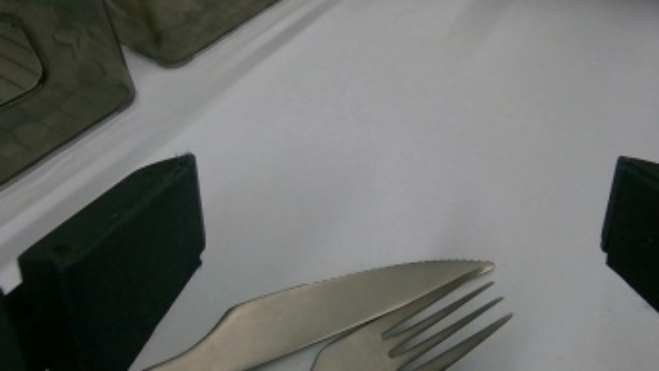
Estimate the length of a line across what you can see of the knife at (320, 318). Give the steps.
Actual span ≈ 2.0 cm
Edge pixels: (308, 284), (328, 337)
Span in the image = sqrt((328 - 308)^2 + (337 - 284)^2) = 57 px
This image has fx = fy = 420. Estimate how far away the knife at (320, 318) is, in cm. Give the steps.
Depth = focal length * actual span / span in the image = 420 * 2.0 / 57 = 14.7 cm
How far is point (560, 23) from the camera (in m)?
0.305
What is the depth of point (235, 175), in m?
0.179
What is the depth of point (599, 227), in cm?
18.1
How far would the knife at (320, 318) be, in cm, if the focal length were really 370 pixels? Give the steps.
Depth = focal length * actual span / span in the image = 370 * 2.0 / 57 = 13.0 cm
